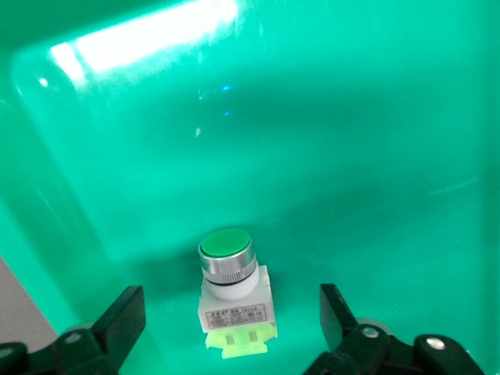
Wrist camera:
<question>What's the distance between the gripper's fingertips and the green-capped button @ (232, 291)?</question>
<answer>approx. 0.030 m</answer>
